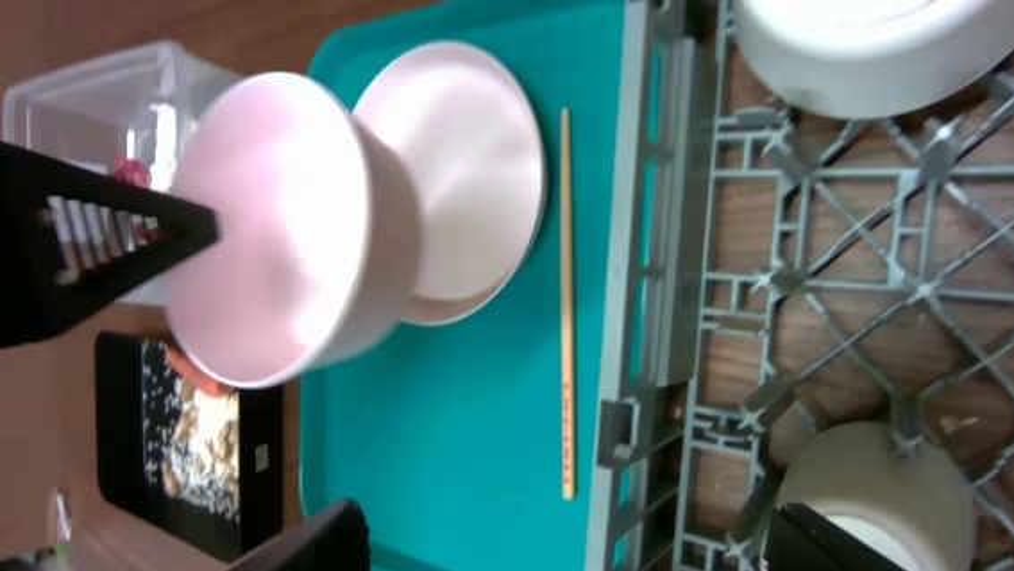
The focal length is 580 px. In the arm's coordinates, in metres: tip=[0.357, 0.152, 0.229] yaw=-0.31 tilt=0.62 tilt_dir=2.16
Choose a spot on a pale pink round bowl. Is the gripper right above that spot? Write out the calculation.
Pale pink round bowl: pixel (288, 298)
Where the gripper would land: (768, 380)
Gap right in the image ≈ -0.191 m
Gap up in the image ≈ 0.034 m
Image right, in the arm's axes = (cos(yaw), sin(yaw)) = (cos(-0.31), sin(-0.31)) = (0.952, -0.305)
Image up, in the arm's axes = (-sin(yaw), cos(yaw)) = (0.305, 0.952)
Move = gap right * image right + gap up * image up = -0.191 * (0.952, -0.305) + 0.034 * (0.305, 0.952) = (-0.171, 0.091) m
Goal = tip + move = (0.357, 0.152) + (-0.171, 0.091) = (0.186, 0.243) m
Length of the move = sqrt((-0.171)^2 + 0.091^2) = 0.194 m
Lined up (within 0.02 m)? 0.194 >= 0.02, so no
